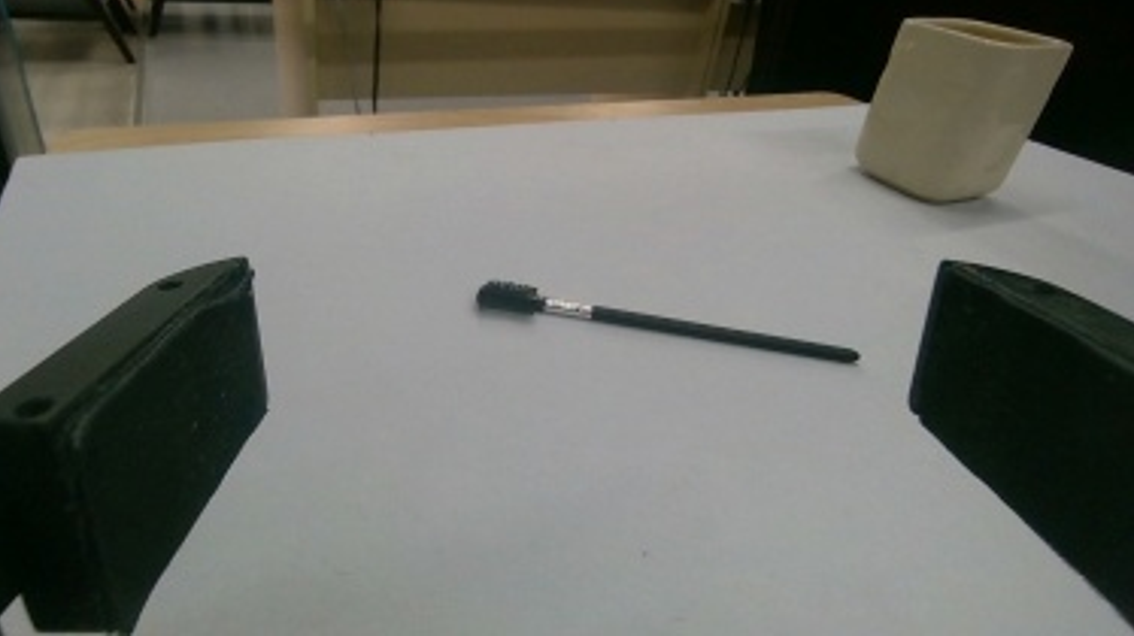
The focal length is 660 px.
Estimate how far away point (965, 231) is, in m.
0.418
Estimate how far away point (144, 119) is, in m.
2.295
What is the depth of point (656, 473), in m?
0.217
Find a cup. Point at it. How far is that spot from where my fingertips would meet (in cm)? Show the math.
Where the fingertips would meet: at (574, 316), depth ≈ 11.4 cm
Cup: at (971, 71), depth ≈ 40.8 cm
Forward = object depth − fingertip depth = 40.8 − 11.4 = 29.4 cm
Right of the fingertips ≈ 27.3 cm
Down from the fingertips ≈ -13.4 cm
Straight-line distance = √(forward² + right² + down²) = √(29.4² + 27.3² + (-13.4)²) = 42.3 cm
